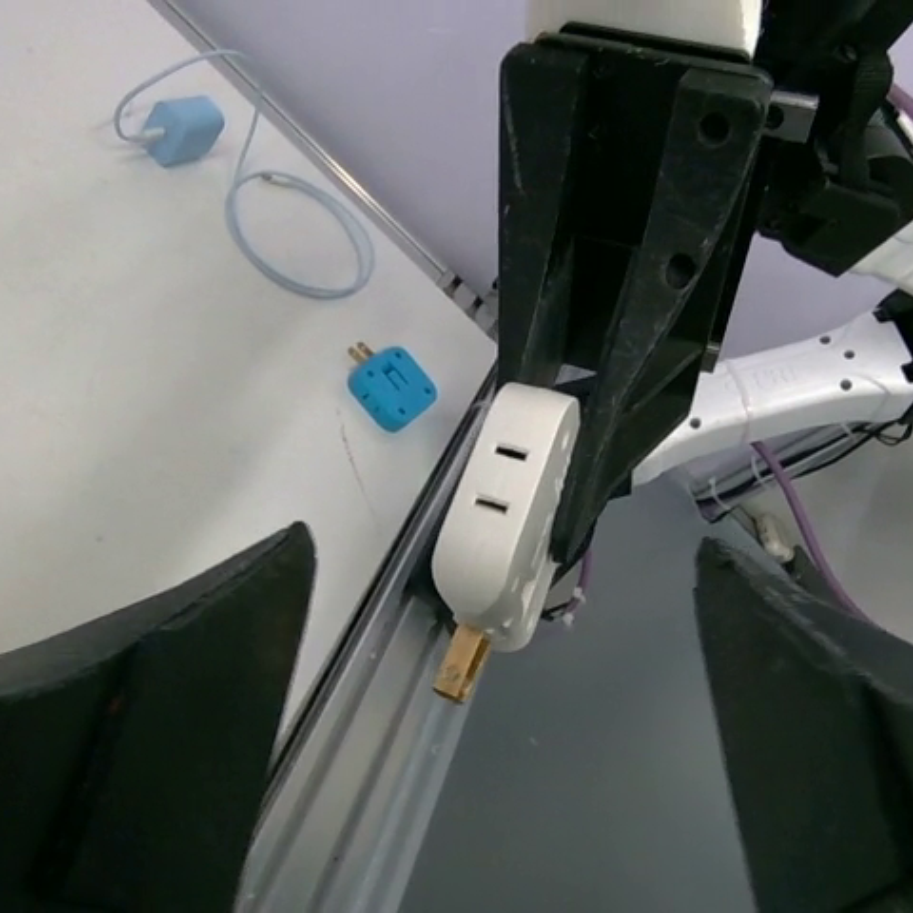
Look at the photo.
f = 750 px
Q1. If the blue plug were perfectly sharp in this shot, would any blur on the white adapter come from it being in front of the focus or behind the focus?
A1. In front of the focus

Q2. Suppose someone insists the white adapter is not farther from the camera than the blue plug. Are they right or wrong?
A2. Right

